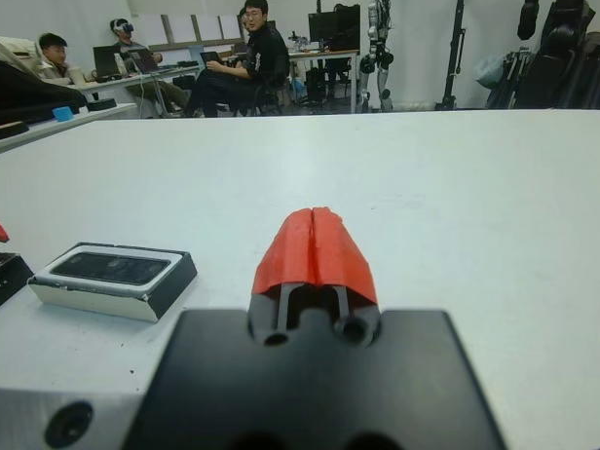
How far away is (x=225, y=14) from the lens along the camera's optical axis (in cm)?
376.0

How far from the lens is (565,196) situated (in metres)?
0.29

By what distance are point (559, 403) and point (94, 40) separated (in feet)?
12.77

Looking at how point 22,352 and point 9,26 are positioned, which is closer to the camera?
point 22,352

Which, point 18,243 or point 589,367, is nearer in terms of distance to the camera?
point 589,367

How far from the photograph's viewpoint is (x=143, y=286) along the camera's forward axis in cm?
18.4

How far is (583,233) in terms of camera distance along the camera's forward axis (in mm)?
230

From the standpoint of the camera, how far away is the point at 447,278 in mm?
197

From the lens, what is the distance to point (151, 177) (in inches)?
16.33

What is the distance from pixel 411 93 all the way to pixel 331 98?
84.2 centimetres

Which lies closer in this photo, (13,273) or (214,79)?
(13,273)

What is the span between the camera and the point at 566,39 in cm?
126.8

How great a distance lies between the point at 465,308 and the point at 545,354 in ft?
0.14

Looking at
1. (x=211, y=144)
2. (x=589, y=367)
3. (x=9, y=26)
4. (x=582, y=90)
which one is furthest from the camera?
(x=9, y=26)

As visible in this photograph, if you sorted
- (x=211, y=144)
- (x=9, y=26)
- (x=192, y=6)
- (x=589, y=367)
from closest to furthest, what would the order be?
(x=589, y=367) → (x=211, y=144) → (x=9, y=26) → (x=192, y=6)

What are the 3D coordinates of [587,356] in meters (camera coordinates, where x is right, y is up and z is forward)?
(0.149, -0.068, 0.138)

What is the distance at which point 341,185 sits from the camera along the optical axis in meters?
0.35

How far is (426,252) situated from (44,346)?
0.26 m

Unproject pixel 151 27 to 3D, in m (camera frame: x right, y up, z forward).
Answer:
(-1.628, 2.162, 3.349)

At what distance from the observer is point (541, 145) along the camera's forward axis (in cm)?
43.0

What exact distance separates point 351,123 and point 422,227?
43.2 centimetres

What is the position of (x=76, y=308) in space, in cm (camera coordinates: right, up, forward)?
(-15.4, -5.8, 20.1)

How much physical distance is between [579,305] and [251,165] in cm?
38.7
